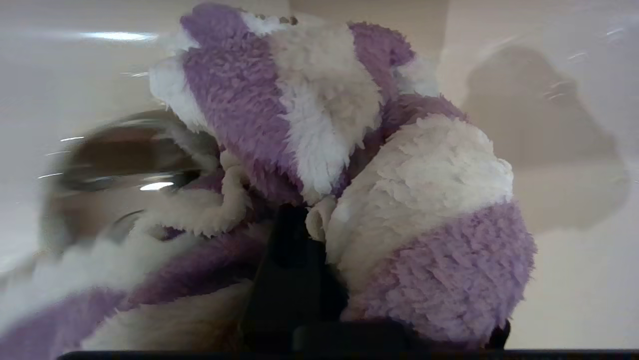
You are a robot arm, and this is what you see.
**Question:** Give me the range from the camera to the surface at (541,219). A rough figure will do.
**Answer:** 0.16 m

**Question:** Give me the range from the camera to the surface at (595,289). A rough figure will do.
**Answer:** 0.16 m

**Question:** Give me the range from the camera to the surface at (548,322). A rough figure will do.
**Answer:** 0.16 m

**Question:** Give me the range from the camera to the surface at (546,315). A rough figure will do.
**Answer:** 0.16 m

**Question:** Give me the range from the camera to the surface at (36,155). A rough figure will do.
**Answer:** 0.13 m

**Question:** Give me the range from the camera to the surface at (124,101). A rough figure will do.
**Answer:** 0.14 m

